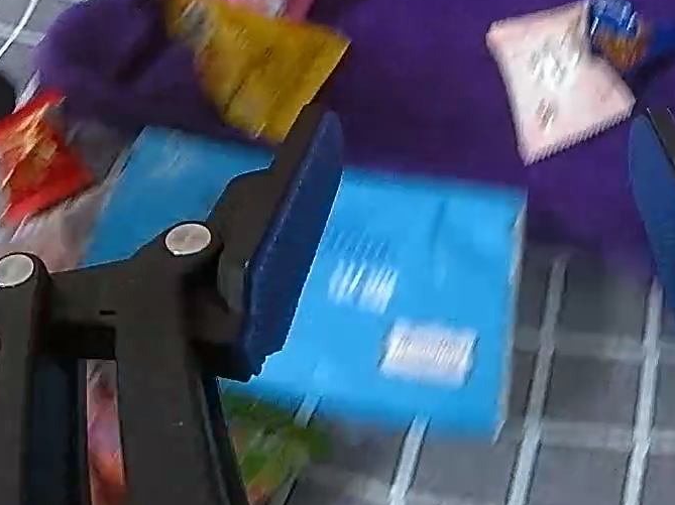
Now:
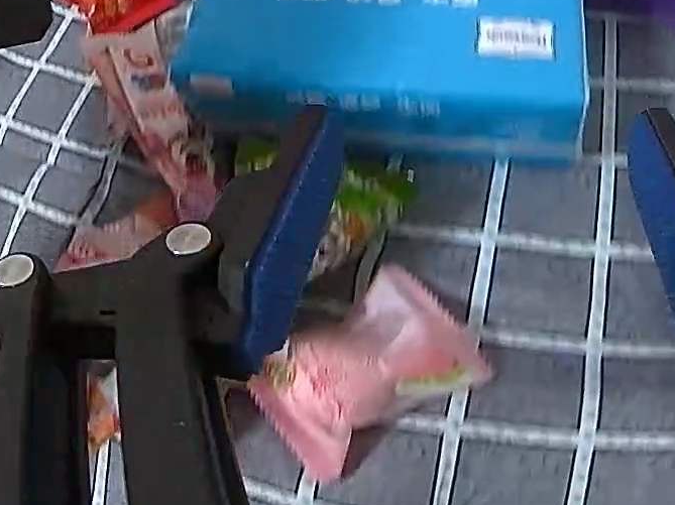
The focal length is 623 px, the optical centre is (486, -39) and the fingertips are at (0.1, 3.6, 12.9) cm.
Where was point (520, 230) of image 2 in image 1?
[431, 490]
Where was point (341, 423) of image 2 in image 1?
out of view
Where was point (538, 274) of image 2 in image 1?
out of view
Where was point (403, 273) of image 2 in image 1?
out of view
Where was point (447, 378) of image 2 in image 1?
out of view
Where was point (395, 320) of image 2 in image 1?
out of view
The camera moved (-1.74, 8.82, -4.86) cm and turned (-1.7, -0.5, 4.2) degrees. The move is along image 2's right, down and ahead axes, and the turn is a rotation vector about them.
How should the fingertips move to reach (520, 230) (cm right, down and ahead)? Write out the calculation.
Match in image 1: (431, 490)
Lens distortion: too large to triangulate
Estimated depth ≈ 21.7 cm
Right of the camera ≈ 1.3 cm
Down from the camera ≈ 10.1 cm
Offset = (right, down, depth) − fingertips = (1.3, 10.1, 21.7) − (0.1, 3.6, 12.9) = (1.2, 6.5, 8.8) cm
If I closed now, would that point be between the fingertips? no
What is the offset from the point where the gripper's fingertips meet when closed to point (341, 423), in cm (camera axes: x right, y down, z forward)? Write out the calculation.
Match in image 1: out of view, so can't triangulate
Estimated depth ≈ 14.7 cm
Right of the camera ≈ -4.4 cm
Down from the camera ≈ 14.1 cm
Offset = (right, down, depth) − fingertips = (-4.4, 14.1, 14.7) − (0.1, 3.6, 12.9) = (-4.5, 10.5, 1.8) cm
If I closed now, would that point be between the fingertips? no
